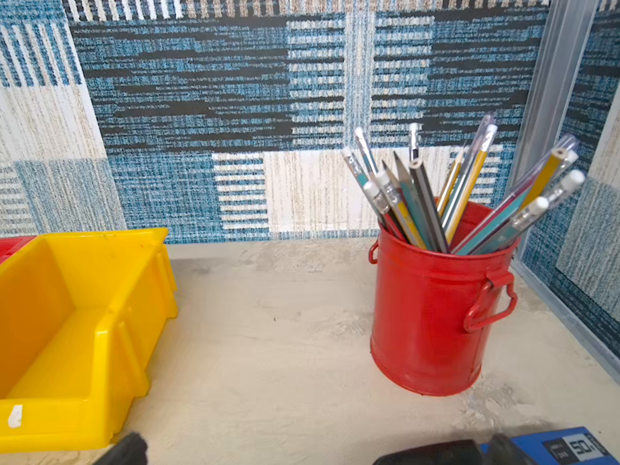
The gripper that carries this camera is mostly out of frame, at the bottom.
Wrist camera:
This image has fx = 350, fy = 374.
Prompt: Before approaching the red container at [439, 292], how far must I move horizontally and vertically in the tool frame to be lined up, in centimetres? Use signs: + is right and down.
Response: (+8.1, +2.7)

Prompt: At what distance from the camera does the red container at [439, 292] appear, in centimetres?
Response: 22.0

